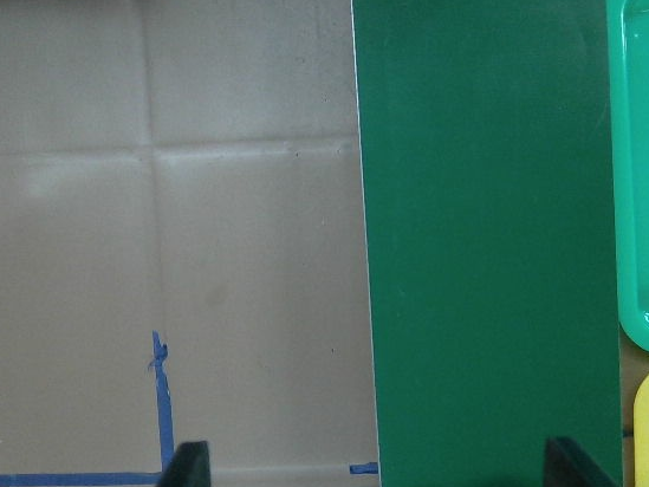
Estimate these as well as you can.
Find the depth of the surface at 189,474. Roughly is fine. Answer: 0.13 metres.
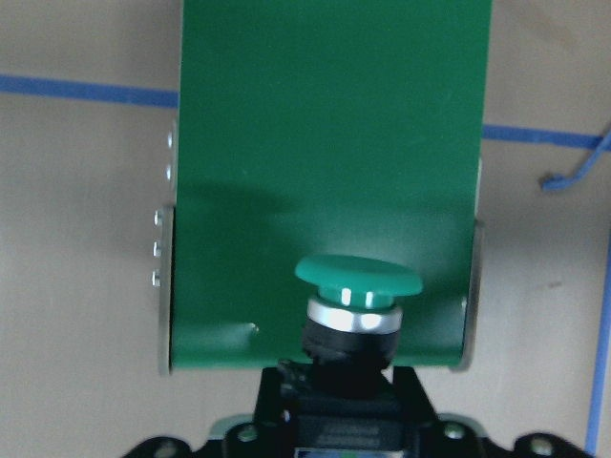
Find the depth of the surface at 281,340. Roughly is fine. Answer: 0.22 metres.
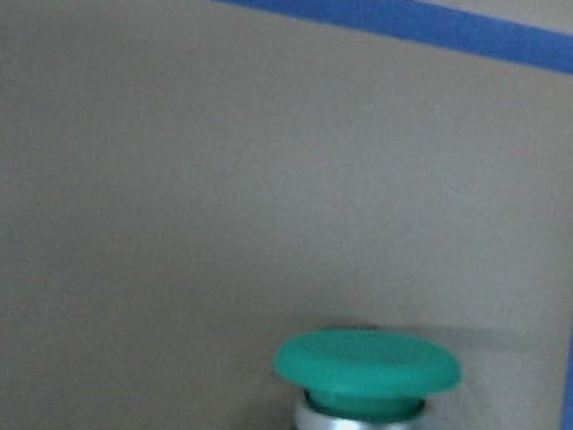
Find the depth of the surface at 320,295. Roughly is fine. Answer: 0.17 metres.
